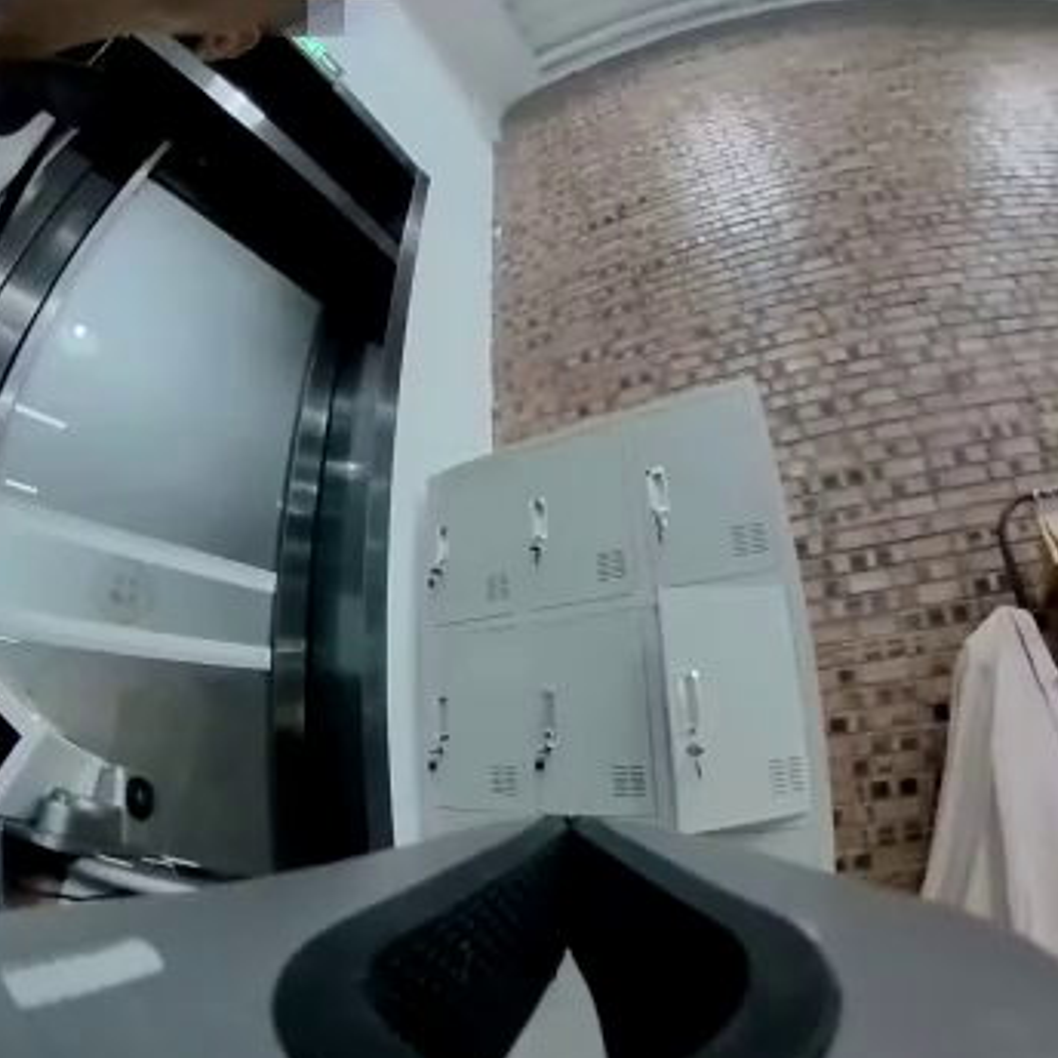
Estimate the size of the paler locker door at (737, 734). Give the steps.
Real size ≈ 41.7 cm
Endpoints: (721, 585), (747, 821)
Size in the image = √((747 - 721)² + (821 - 585)²) = 237 px
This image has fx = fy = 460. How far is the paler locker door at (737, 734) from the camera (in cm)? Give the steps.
Distance = focal length × real size / size in the image = 460 × 41.7 / 237 = 80.9 cm
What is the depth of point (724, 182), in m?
1.690
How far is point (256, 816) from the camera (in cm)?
85.1
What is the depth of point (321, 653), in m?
1.057
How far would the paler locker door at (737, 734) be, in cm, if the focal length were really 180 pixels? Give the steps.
Distance = focal length × real size / size in the image = 180 × 41.7 / 237 = 31.7 cm
